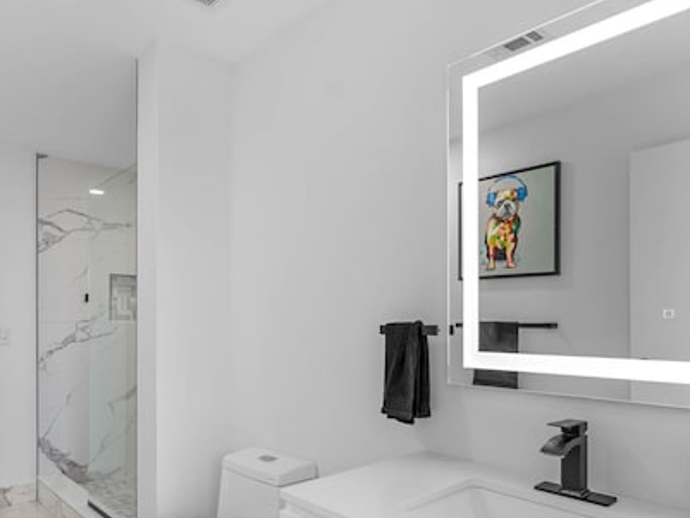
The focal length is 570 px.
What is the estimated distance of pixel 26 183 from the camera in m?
3.82

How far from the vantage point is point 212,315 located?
97.0 inches

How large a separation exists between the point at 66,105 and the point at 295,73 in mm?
1559

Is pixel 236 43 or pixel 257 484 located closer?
pixel 257 484

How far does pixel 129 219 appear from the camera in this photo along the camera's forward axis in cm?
312

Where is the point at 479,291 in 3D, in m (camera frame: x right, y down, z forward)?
(0.38, 0.09, 1.63)

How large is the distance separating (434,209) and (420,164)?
0.16m

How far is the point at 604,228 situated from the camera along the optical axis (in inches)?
54.7

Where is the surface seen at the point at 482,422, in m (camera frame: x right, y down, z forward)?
(0.38, 0.46, 1.59)

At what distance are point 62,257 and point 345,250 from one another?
267 cm

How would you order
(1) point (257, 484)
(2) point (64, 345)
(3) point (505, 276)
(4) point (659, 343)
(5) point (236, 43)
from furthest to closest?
(2) point (64, 345), (5) point (236, 43), (1) point (257, 484), (3) point (505, 276), (4) point (659, 343)

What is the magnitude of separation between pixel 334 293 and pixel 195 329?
2.33 ft

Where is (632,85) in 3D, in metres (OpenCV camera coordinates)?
(0.66, -0.40, 1.36)

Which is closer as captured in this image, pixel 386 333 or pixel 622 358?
pixel 622 358

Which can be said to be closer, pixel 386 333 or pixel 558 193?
pixel 558 193

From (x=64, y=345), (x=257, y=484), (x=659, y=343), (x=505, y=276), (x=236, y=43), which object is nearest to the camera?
(x=659, y=343)

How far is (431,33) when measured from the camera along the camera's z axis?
70.8 inches

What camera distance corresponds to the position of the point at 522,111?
1.57 meters

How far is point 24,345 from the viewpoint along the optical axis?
3.73m

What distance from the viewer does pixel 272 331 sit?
91.0 inches

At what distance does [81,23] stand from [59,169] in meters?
1.99

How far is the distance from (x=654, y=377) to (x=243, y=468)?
4.76 ft

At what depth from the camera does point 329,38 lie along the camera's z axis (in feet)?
7.07
